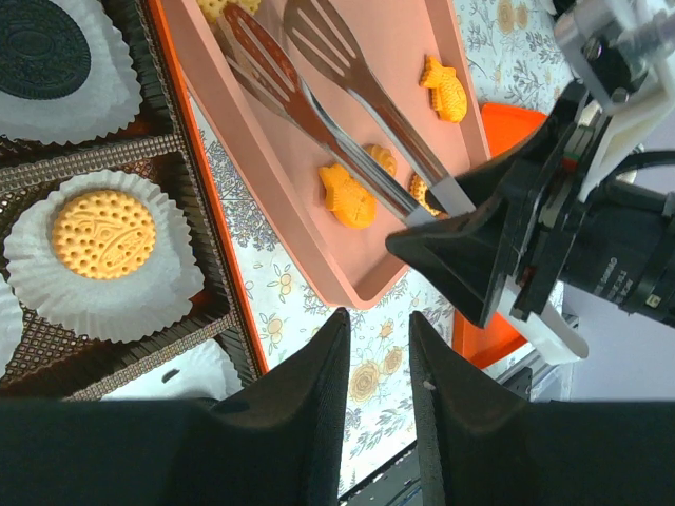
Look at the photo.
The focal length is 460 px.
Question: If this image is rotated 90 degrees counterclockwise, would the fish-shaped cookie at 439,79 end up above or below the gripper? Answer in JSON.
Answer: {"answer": "above"}

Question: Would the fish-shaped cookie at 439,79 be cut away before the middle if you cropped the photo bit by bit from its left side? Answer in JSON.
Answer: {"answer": "no"}

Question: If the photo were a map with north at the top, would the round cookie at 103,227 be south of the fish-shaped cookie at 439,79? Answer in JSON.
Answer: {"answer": "yes"}

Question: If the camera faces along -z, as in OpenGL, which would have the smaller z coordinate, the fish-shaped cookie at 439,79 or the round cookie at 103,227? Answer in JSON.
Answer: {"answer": "the fish-shaped cookie"}

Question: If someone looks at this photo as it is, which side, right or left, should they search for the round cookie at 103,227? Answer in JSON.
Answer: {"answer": "left"}

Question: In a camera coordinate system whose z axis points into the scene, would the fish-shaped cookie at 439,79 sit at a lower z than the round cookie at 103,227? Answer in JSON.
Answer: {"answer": "no"}

